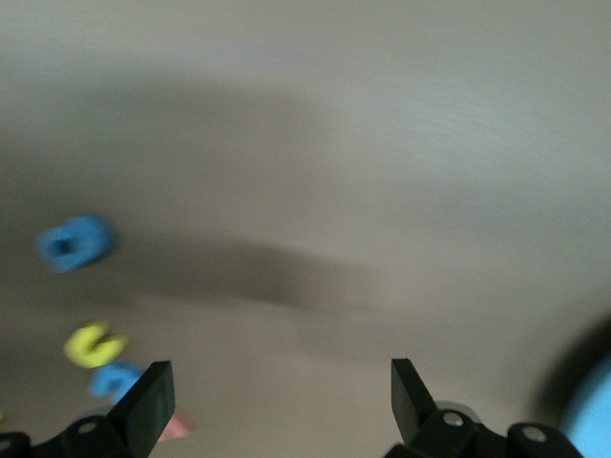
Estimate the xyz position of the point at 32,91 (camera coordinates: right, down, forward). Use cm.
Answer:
(-13.7, -7.0, 18.3)

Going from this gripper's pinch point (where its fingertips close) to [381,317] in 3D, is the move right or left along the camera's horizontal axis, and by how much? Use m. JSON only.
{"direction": "right", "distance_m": 0.056}

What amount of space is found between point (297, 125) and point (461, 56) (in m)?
0.09

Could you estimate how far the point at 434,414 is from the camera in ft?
0.35

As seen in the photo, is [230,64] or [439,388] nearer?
[230,64]

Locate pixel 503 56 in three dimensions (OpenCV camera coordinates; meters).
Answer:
(0.099, -0.088, 0.184)

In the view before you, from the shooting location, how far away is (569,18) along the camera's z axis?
0.18m

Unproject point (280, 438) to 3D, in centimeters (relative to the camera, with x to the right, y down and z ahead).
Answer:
(-1.9, 14.1, 24.9)

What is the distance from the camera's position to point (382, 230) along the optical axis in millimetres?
209

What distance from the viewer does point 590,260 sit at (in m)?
0.22

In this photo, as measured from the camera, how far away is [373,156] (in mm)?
197

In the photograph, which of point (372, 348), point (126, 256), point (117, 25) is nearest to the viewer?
point (117, 25)

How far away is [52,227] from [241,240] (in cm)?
10.5

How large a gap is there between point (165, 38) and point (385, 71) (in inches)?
4.29

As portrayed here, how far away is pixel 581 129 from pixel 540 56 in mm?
46

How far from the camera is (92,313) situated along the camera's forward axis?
8.64 inches

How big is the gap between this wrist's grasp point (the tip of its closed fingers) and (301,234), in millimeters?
73

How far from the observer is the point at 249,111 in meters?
0.19

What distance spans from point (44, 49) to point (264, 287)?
16.4 centimetres

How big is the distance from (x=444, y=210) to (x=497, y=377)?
0.398ft

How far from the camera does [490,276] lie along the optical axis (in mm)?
218

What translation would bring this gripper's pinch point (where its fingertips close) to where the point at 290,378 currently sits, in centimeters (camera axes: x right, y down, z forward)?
(0.0, 3.5, 7.1)

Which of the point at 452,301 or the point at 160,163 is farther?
the point at 452,301

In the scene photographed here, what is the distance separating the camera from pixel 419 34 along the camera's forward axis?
180 mm

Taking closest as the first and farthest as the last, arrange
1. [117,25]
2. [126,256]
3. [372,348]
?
1. [117,25]
2. [126,256]
3. [372,348]

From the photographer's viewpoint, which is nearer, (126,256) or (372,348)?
(126,256)

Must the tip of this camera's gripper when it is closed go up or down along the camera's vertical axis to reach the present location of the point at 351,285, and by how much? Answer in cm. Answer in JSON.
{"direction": "up", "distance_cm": 2.7}
